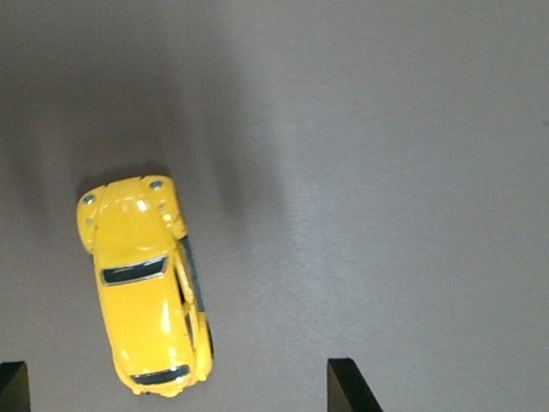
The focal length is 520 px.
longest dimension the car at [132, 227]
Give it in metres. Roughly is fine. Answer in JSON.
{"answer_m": 0.10}
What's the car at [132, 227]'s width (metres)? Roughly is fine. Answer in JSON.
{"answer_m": 0.04}
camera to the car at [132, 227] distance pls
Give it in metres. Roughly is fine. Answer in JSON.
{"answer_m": 0.21}
